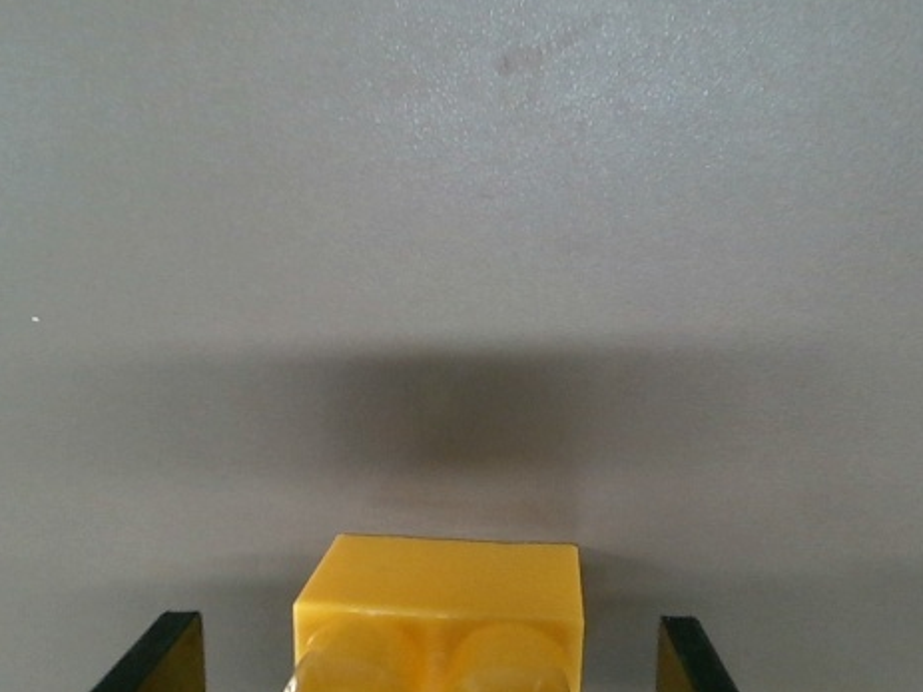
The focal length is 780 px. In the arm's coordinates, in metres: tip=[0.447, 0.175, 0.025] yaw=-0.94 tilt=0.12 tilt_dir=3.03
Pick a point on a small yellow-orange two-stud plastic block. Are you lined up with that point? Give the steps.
Small yellow-orange two-stud plastic block: pixel (447, 641)
Where the gripper would land: (434, 633)
Error right in the image ≈ 0.003 m
Error up in the image ≈ 0.000 m
Image right, in the arm's axes = (cos(yaw), sin(yaw)) = (cos(-0.94), sin(-0.94)) = (0.590, -0.808)
Image up, in the arm's axes = (-sin(yaw), cos(yaw)) = (0.808, 0.590)
Move = error right × image right + error up × image up = 0.003 × (0.590, -0.808) + 0.000 × (0.808, 0.590) = (0.002, -0.002) m
Goal = tip + move = (0.447, 0.175) + (0.002, -0.002) = (0.449, 0.173) m
Length of the move = √(0.002² + (-0.002)²) = 0.003 m
Lined up (within 0.02 m)? 0.003 < 0.02, so yes
